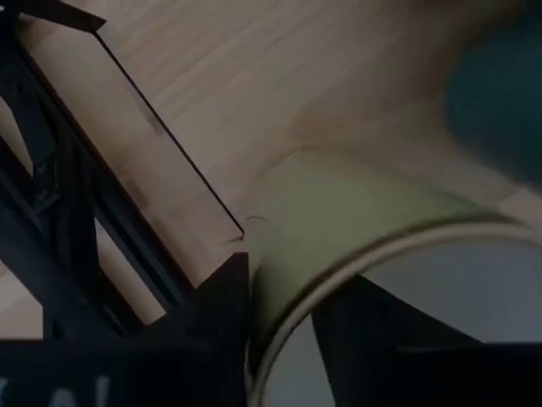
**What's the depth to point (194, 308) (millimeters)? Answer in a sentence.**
The distance between the lens and point (194, 308) is 69 millimeters.

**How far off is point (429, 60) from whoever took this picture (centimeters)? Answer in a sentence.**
Point (429, 60) is at a depth of 19.0 centimeters.

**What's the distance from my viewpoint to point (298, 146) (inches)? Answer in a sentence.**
The camera is separated from point (298, 146) by 8.0 inches.

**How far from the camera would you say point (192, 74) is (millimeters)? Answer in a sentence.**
From the lens, point (192, 74) is about 194 millimeters away.

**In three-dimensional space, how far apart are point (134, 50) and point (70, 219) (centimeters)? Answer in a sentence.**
As the crow flies, point (134, 50) to point (70, 219) is 9.8 centimeters.

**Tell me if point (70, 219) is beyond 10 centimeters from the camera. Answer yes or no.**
yes

